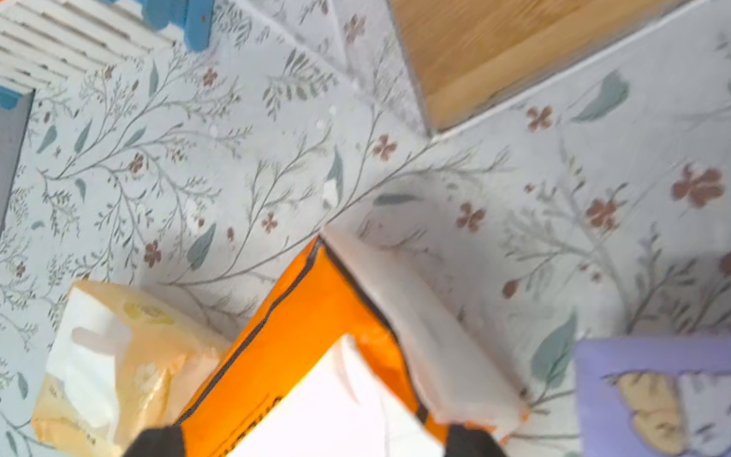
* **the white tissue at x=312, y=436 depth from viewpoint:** 23 cm
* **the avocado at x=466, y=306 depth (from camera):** Not visible
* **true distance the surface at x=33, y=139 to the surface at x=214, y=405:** 41 cm
